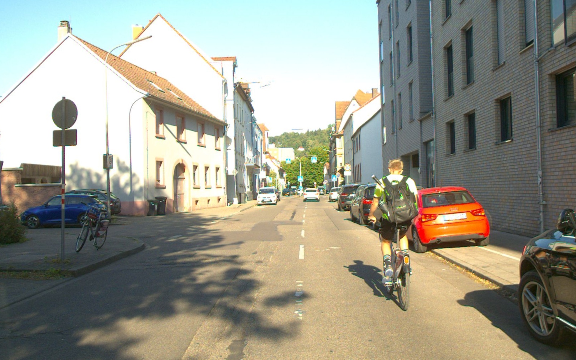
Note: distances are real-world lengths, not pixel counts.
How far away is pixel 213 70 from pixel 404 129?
21.5m

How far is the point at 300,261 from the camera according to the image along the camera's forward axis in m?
11.9

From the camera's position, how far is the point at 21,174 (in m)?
29.3

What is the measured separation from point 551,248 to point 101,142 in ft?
102

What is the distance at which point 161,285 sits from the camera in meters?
9.61

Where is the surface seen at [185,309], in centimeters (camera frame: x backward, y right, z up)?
(-758, -136, -163)

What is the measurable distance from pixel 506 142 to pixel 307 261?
27.0 feet

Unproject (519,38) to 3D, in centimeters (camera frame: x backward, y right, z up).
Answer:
(-1528, 610, 356)

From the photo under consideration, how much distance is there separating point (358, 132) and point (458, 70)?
4071cm

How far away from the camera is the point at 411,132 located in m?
30.4

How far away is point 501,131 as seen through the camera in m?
17.3

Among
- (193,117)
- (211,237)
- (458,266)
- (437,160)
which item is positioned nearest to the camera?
(458,266)

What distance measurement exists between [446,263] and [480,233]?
1937 millimetres

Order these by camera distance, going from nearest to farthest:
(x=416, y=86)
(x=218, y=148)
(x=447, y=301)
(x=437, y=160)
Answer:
(x=447, y=301)
(x=437, y=160)
(x=416, y=86)
(x=218, y=148)

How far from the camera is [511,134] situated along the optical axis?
16.7 m

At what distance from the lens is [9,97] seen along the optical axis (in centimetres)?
3440

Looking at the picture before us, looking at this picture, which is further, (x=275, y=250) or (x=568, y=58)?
(x=275, y=250)

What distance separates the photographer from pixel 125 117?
109 feet

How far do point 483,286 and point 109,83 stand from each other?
1134 inches

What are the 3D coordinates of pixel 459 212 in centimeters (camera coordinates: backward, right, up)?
(-1304, 385, -70)

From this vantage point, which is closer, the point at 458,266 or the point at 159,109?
the point at 458,266

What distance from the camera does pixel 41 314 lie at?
7741 millimetres

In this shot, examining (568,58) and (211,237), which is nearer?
(568,58)
